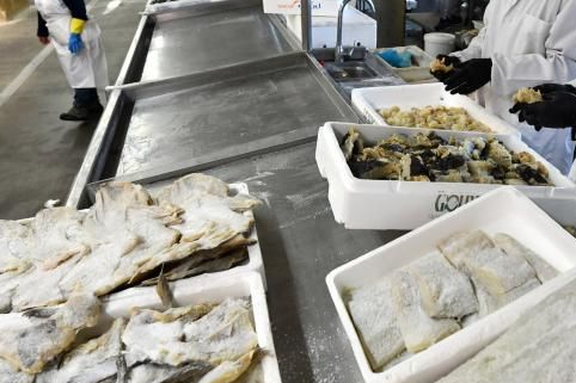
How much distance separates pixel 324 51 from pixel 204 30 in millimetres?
2070

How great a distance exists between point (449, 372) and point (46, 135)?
6.32 metres

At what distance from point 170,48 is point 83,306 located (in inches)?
156

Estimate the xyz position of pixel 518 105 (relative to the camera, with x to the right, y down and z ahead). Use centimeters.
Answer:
(81, -30, 187)

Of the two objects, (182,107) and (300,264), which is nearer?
(300,264)

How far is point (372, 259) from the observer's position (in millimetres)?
1284

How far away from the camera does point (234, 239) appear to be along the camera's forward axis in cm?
151

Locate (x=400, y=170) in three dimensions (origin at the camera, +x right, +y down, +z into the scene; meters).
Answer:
(0.33, -0.06, 1.61)

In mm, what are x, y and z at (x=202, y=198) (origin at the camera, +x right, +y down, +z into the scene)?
(-234, 15, 1759)

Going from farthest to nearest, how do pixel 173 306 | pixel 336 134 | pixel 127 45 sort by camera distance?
pixel 127 45, pixel 336 134, pixel 173 306

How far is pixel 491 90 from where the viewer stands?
284 cm

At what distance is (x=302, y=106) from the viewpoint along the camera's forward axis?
117 inches

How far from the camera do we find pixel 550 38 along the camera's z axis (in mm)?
2565

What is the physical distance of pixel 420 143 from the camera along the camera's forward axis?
186cm

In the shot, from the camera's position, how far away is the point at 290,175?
214 centimetres

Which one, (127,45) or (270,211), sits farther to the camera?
(127,45)

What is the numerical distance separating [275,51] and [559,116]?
2.69m

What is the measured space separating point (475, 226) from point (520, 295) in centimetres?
29

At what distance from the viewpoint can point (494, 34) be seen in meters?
2.95

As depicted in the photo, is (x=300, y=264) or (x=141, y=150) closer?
(x=300, y=264)

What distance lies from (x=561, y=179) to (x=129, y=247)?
3.99ft

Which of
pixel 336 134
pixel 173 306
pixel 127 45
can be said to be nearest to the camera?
pixel 173 306

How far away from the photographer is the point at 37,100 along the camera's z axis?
7.66m
